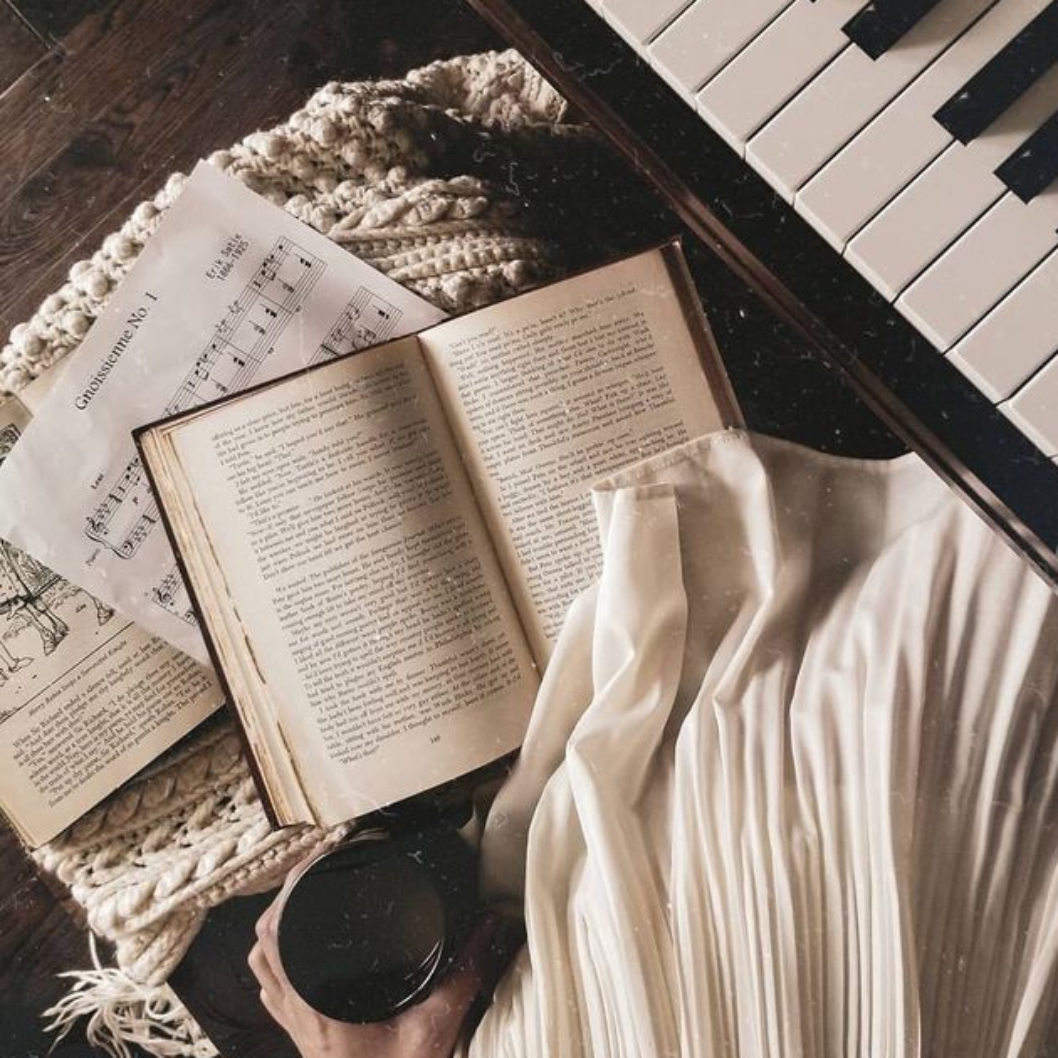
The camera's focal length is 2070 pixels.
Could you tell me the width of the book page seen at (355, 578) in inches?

Best guess: 4.8 inches.

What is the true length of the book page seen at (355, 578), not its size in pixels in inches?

I'd say 7.1 inches.

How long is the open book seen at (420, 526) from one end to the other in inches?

Approximately 10.5 inches.

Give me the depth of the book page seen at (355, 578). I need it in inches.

It's roughly 34.1 inches from the lens.

